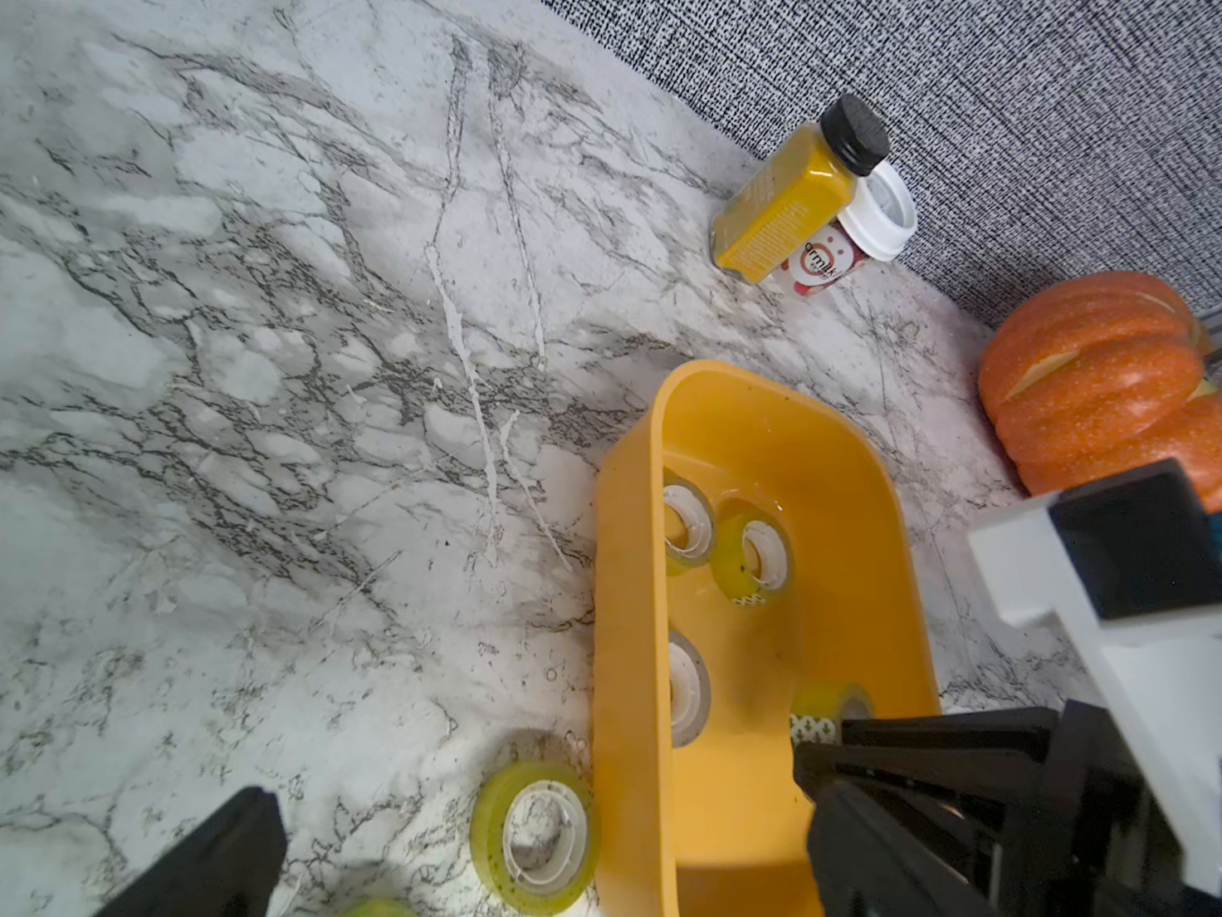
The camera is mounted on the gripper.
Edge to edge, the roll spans two inches.
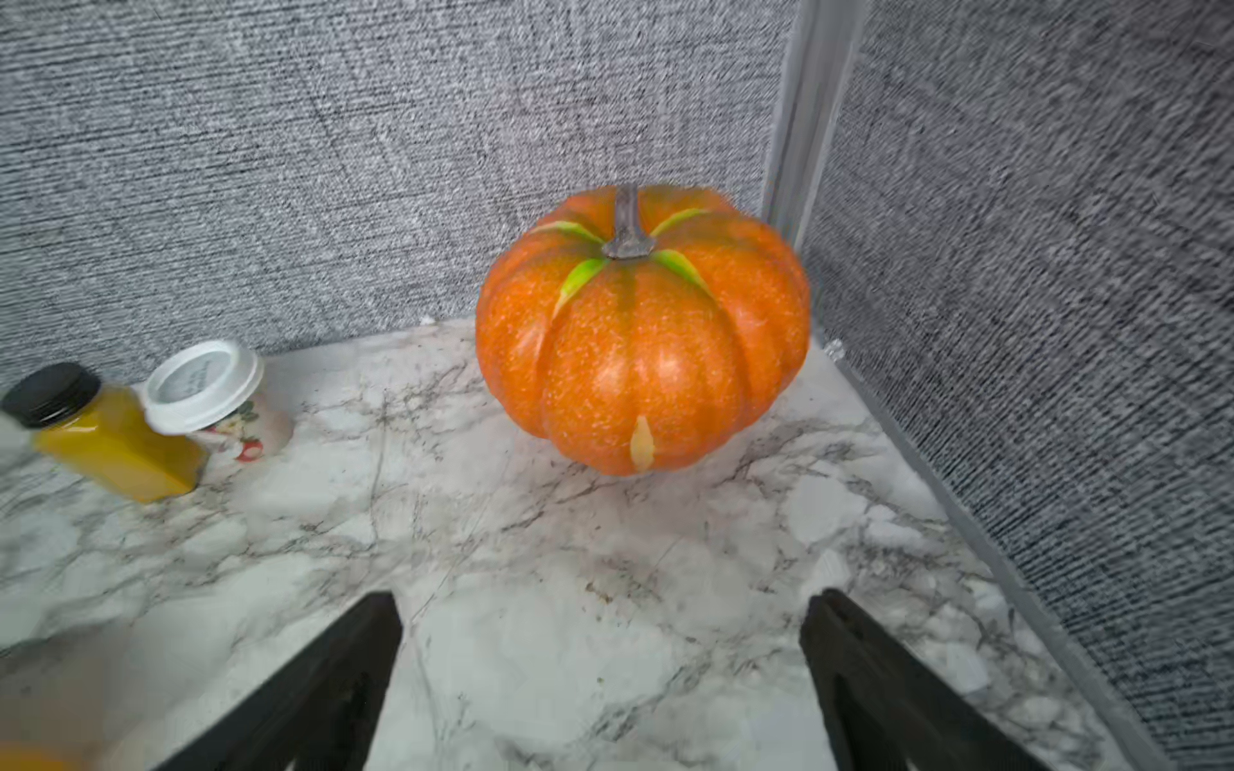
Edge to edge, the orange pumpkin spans eight inches.
